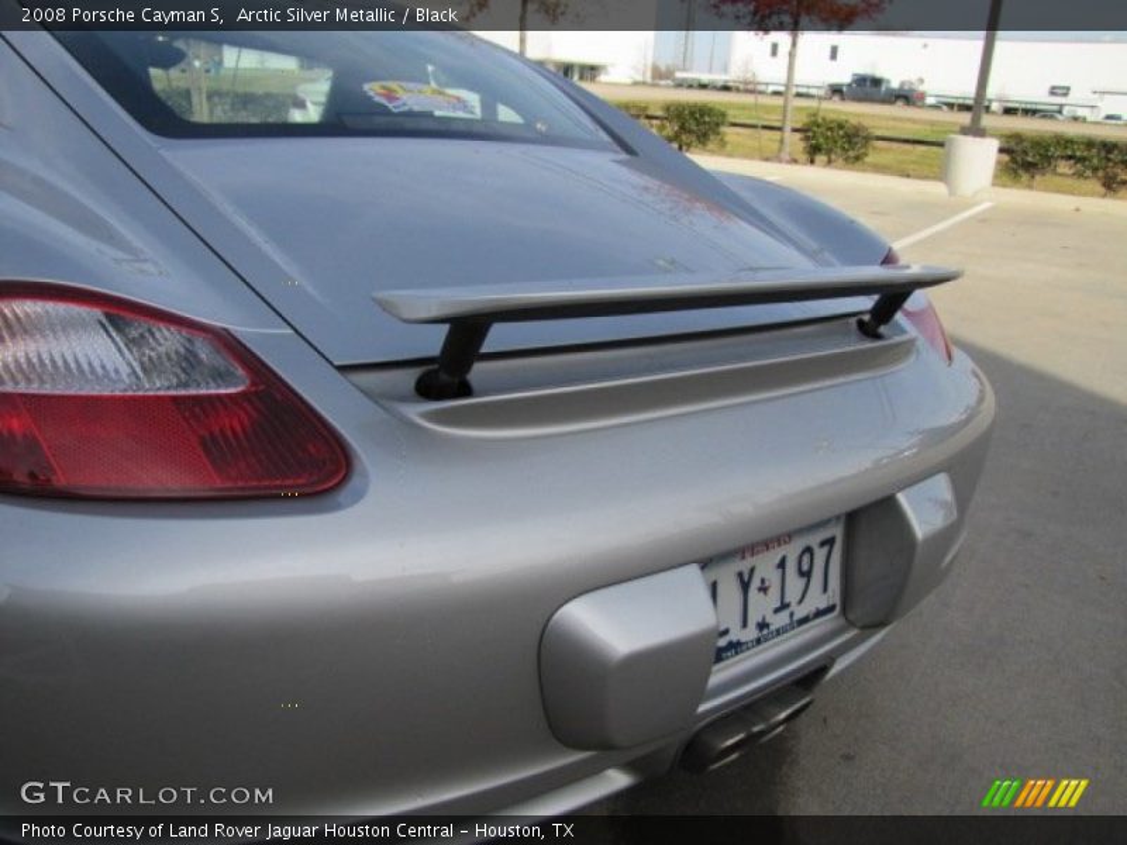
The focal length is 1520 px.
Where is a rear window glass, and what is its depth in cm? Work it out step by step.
Position in the image: (331, 86)
Endpoints: (57, 35), (606, 137)
Span in the image = sqrt((606 - 57)^2 + (137 - 35)^2) = 558 px
Actual span ≈ 101.0 cm
Depth = focal length * actual span / span in the image = 1520 * 101.0 / 558 = 275.1 cm
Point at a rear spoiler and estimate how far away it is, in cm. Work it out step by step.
Position in the image: (636, 299)
Endpoints: (382, 307), (961, 273)
Span in the image = sqrt((961 - 382)^2 + (307 - 273)^2) = 580 px
Actual span ≈ 77.5 cm
Depth = focal length * actual span / span in the image = 1520 * 77.5 / 580 = 203.1 cm
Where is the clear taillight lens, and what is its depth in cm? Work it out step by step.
Position in the image: (923, 316)
Endpoints: (888, 251), (950, 362)
Span in the image = sqrt((950 - 888)^2 + (362 - 251)^2) = 127 px
Actual span ≈ 24.2 cm
Depth = focal length * actual span / span in the image = 1520 * 24.2 / 127 = 289.6 cm
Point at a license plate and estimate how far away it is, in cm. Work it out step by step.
Position in the image: (776, 587)
Endpoints: (716, 642), (844, 533)
Span in the image = sqrt((844 - 716)^2 + (642 - 533)^2) = 168 px
Actual span ≈ 25.5 cm
Depth = focal length * actual span / span in the image = 1520 * 25.5 / 168 = 230.7 cm
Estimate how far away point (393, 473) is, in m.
1.958
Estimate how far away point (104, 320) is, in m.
1.947
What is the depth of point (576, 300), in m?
1.996
